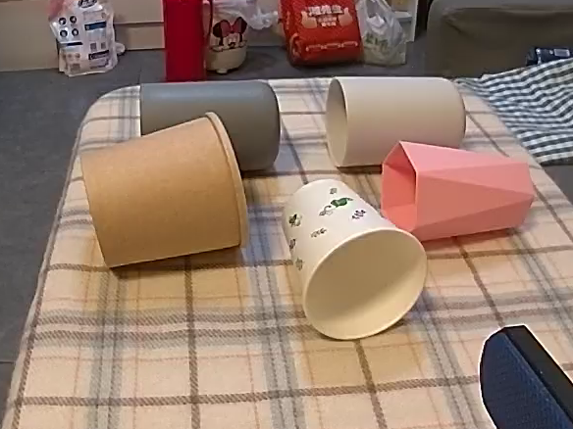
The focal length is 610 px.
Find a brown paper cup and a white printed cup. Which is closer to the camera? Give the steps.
Brown paper cup: at (164, 192), depth ≈ 35.0 cm
White printed cup: at (360, 267), depth ≈ 31.6 cm
Depths: 31.6 < 35.0
Closer: white printed cup
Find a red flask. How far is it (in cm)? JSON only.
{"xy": [185, 7], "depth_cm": 169.1}
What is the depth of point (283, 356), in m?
0.323
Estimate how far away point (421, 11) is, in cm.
226.9
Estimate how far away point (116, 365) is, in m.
0.315
